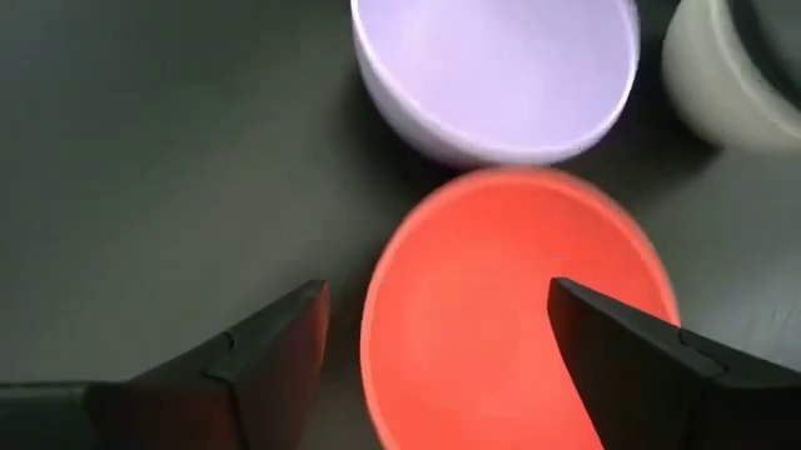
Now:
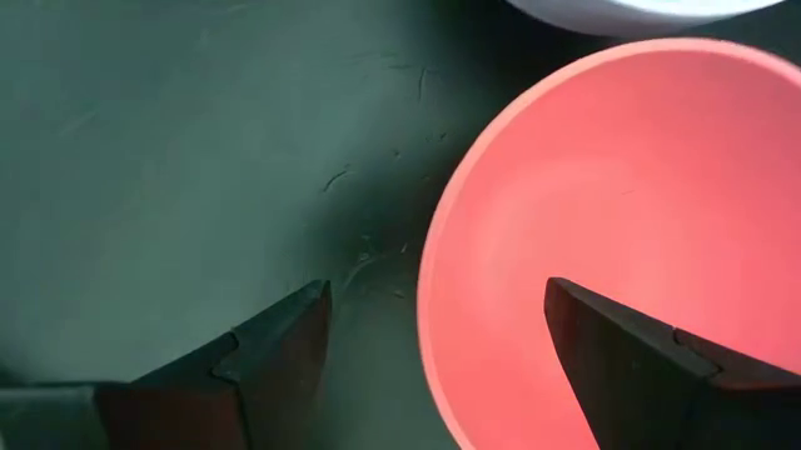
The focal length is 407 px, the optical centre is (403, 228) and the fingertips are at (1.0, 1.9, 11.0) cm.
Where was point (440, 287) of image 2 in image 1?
[378, 339]
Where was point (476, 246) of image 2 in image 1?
[399, 318]
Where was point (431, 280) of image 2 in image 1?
[370, 334]
